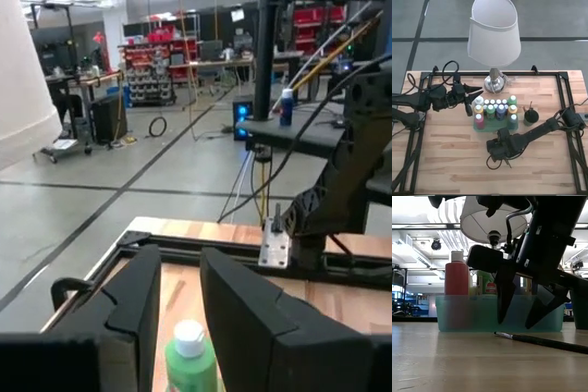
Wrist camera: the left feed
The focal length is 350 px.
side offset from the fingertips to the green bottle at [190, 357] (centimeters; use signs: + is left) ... -2.8
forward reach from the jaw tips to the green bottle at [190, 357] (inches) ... 6.3
